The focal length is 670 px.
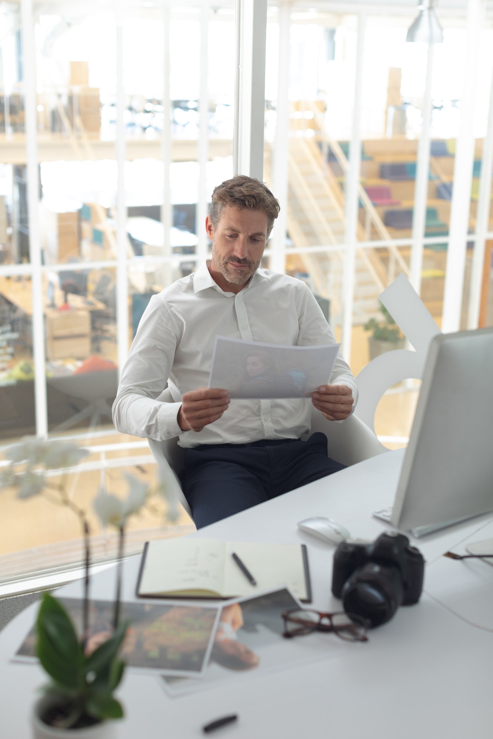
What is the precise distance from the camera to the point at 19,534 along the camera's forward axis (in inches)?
140

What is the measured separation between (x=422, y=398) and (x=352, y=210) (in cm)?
554

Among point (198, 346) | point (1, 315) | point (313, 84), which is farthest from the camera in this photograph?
point (313, 84)

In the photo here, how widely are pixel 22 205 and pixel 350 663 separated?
392cm

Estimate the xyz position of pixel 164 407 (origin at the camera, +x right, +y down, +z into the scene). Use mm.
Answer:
(-224, 103, 1818)

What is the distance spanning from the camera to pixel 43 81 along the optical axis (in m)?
4.07

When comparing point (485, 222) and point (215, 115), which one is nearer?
point (215, 115)

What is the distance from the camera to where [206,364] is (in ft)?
6.72

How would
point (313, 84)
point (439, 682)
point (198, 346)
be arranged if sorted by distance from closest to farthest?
1. point (439, 682)
2. point (198, 346)
3. point (313, 84)

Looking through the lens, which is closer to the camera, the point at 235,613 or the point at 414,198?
the point at 235,613

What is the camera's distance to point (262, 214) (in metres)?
2.05

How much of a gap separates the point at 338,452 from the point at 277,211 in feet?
2.59

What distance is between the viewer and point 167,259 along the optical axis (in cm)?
518

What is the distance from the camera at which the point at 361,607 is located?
1049mm

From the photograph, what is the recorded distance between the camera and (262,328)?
7.07 feet

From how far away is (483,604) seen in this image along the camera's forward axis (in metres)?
1.13

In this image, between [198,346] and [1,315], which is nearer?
[198,346]

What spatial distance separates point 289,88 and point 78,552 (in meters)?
4.39

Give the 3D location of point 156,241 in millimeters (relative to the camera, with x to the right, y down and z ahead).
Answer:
(-696, -991, 5145)

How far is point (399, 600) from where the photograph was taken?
1.05m

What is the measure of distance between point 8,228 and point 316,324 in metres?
2.75

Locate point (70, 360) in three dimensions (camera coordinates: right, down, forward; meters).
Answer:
(-1.26, -0.07, 4.76)

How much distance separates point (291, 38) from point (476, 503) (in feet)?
17.7
